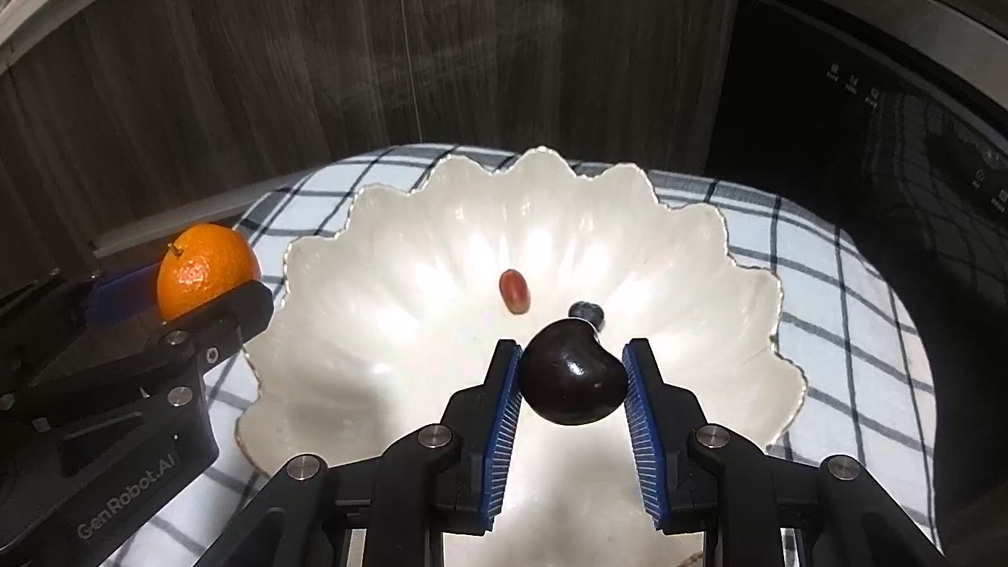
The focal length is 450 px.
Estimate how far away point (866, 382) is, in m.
0.240
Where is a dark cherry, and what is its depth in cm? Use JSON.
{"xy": [571, 381], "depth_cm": 10.5}
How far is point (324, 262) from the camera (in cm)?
24.6
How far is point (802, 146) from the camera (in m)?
0.458
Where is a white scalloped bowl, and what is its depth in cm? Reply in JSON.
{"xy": [393, 315], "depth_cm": 27.0}
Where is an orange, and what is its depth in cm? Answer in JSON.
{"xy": [209, 259], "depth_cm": 11.6}
